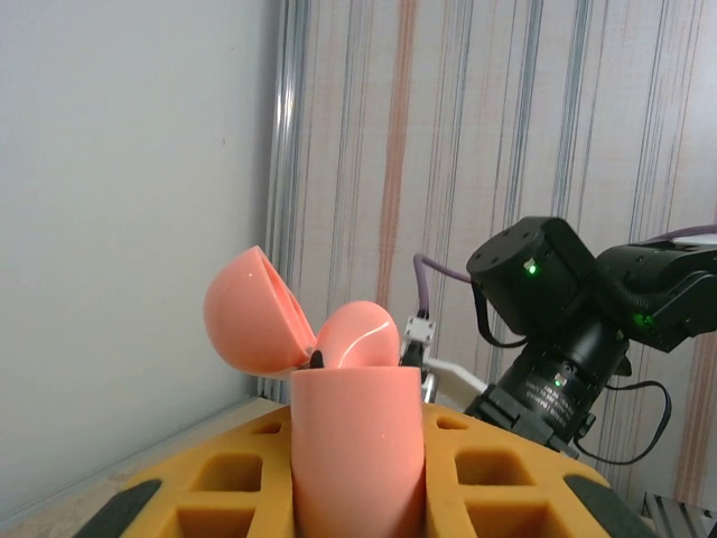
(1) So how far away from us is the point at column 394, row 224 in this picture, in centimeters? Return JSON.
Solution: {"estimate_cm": 85.0}
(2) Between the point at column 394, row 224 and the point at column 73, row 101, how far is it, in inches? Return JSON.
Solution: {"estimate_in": 21.7}
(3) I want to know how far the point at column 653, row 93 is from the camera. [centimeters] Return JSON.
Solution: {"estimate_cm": 65.8}
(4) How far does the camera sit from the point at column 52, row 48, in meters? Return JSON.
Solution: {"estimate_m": 0.568}
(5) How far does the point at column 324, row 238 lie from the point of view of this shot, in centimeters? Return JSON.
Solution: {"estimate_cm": 91.9}
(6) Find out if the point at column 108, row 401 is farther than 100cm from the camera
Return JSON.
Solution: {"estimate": false}
